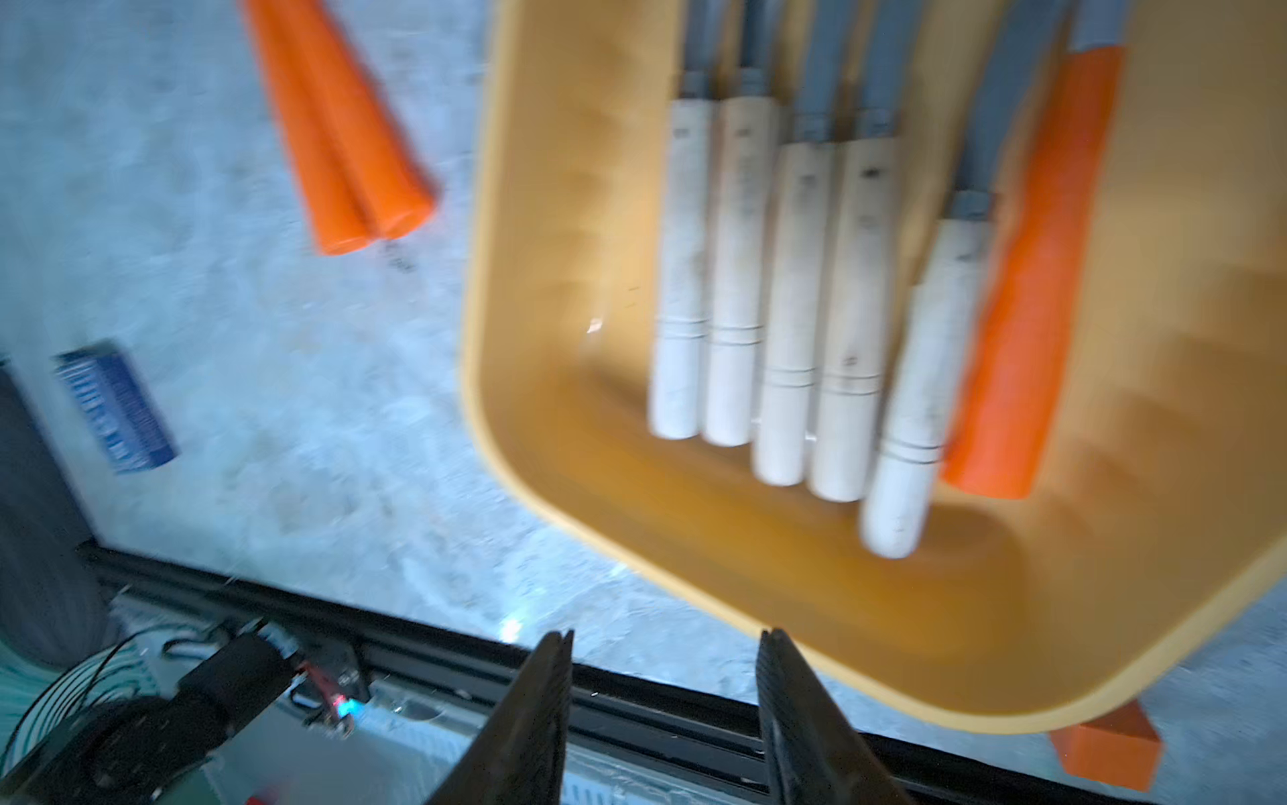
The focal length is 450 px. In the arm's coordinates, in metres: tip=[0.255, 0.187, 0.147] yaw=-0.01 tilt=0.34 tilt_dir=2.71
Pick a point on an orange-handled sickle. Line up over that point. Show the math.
Orange-handled sickle: pixel (1016, 378)
Spot straight below the gripper: (739, 434)
Offset right in the picture ~ 0.100 m
Offset up in the picture ~ 0.030 m
Picture right, in the arm's axes = (cos(yaw), sin(yaw)) = (cos(-0.01), sin(-0.01)) = (1.000, -0.010)
Picture up, in the arm's axes = (-sin(yaw), cos(yaw)) = (0.010, 1.000)
Move = offset right * picture right + offset up * picture up = 0.100 * (1.000, -0.010) + 0.030 * (0.010, 1.000) = (0.100, 0.029) m
New position = tip + move = (0.255, 0.187) + (0.100, 0.029) = (0.355, 0.216) m
Length of the move = sqrt(0.100**2 + 0.029**2) = 0.104 m
Lined up to begin with (within 0.02 m)? 0.104 >= 0.02, so no
